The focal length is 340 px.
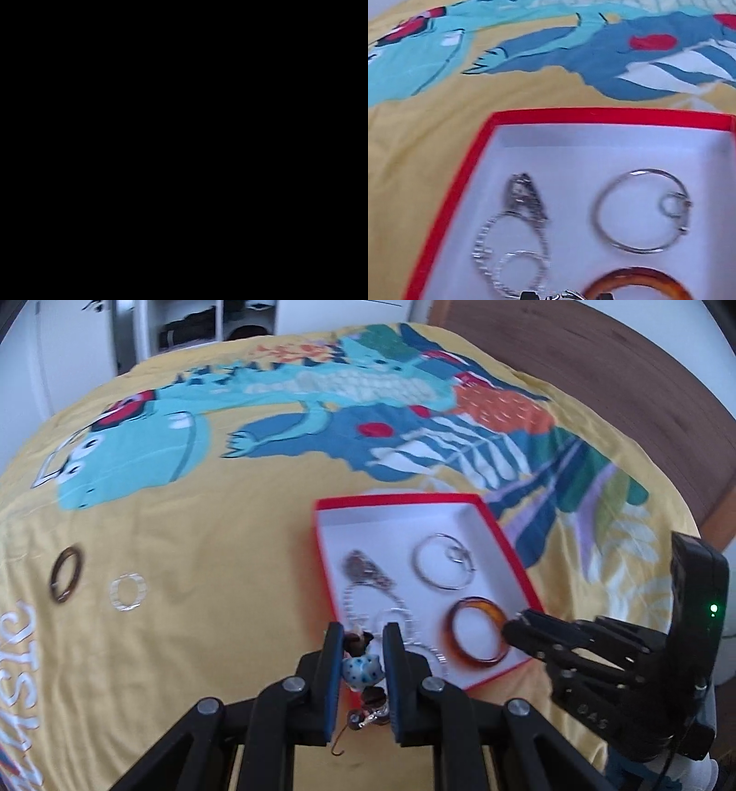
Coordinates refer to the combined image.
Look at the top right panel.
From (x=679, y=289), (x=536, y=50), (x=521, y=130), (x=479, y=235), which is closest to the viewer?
(x=679, y=289)

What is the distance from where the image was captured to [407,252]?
0.817 feet

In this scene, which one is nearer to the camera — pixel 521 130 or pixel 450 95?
pixel 521 130

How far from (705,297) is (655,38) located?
13.54 inches

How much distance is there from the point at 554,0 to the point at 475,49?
0.670 ft

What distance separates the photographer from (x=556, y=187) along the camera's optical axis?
0.264 metres

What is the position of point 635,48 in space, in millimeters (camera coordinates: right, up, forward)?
(102, 131, 408)

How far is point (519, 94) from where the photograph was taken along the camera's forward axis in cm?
37.3

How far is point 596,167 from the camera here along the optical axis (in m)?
0.270

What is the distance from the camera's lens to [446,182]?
0.296 m

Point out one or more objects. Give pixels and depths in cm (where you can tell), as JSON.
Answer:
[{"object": "red box", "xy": [440, 226], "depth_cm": 22.3}, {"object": "dark pendant", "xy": [523, 193], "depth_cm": 26.4}, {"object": "amber bangle", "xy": [675, 287]}, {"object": "chain bracelet", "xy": [503, 259]}, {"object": "silver hoop", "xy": [639, 207]}]

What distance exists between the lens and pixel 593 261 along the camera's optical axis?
0.699 ft

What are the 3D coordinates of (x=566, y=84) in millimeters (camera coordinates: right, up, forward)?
(15, 71, 363)

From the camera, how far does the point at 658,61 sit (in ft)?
1.132

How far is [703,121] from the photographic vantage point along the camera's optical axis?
0.801 feet

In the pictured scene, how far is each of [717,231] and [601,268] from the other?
82mm

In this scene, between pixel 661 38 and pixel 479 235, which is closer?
pixel 479 235

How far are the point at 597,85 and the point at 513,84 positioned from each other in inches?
4.06
